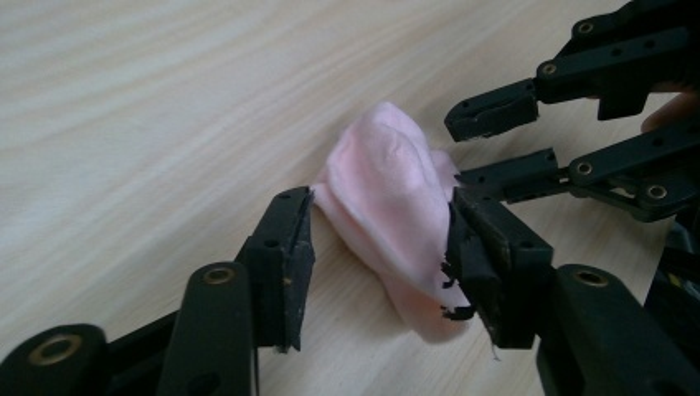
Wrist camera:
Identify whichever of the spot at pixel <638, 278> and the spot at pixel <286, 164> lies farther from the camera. The spot at pixel <638, 278>
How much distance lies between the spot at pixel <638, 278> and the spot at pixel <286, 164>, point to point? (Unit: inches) 9.1 inches
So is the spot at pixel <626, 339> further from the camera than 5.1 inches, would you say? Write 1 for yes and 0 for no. 0
